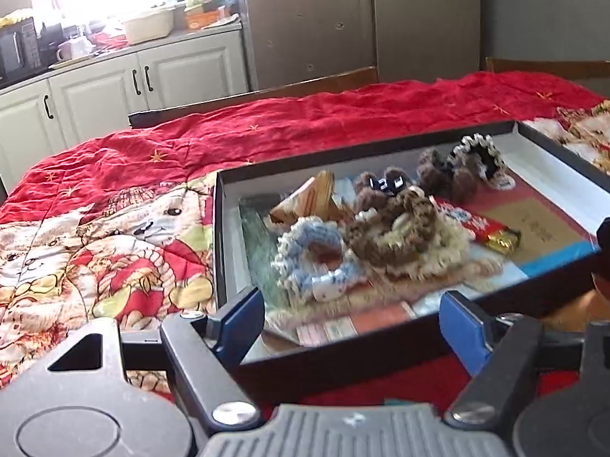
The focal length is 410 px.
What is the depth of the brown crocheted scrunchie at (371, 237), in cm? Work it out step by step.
True size ≈ 6.4 cm
Opposite edges: (356, 256), (435, 208)
Size in pixels = √((435 - 356)² + (256 - 208)²) = 92 px
Depth = focal length × true size / size in pixels = 410 × 6.4 / 92 = 28.5 cm
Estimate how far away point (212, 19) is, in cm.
165.6
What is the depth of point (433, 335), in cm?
20.8
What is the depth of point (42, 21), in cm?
131.9
